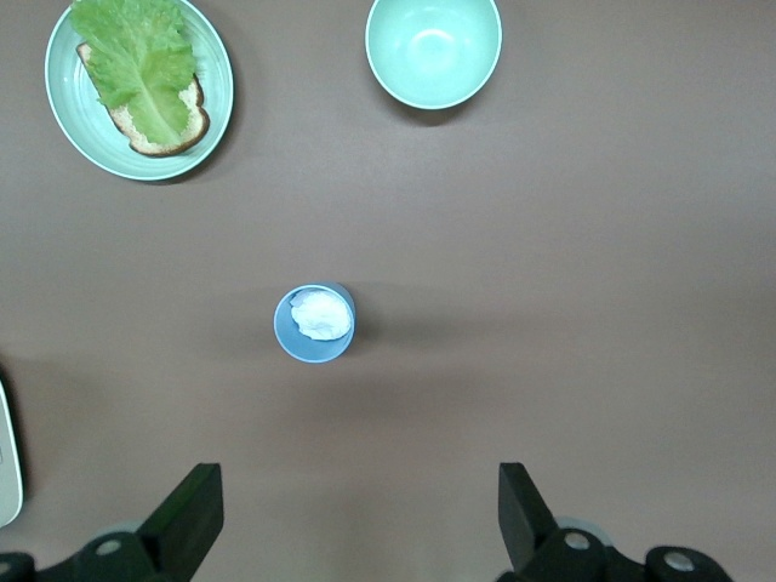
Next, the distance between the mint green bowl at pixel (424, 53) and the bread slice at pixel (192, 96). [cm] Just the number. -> 25.5
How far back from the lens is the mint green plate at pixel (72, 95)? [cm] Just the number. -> 51.1
